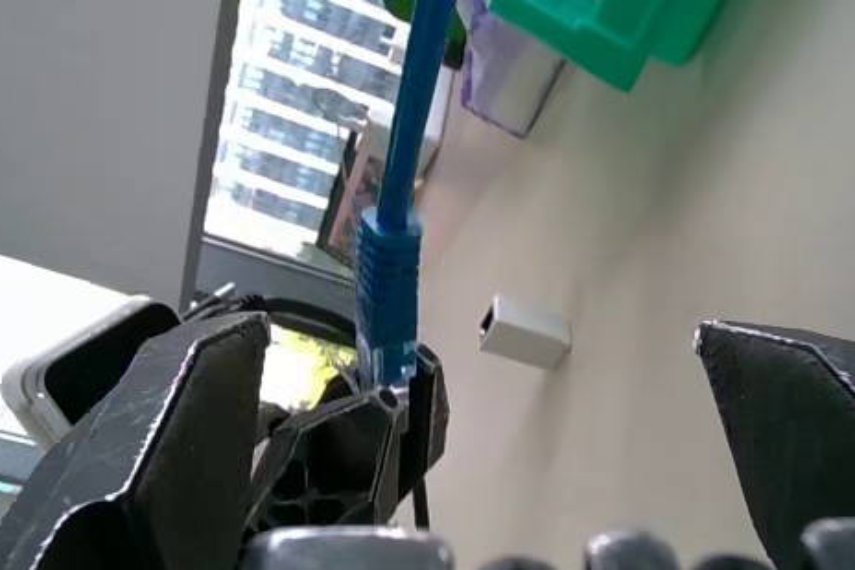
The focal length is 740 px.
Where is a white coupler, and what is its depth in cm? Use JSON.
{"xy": [522, 332], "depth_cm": 30.2}
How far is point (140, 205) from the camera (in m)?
1.042
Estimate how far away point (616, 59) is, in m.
0.258
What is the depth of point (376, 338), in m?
0.127
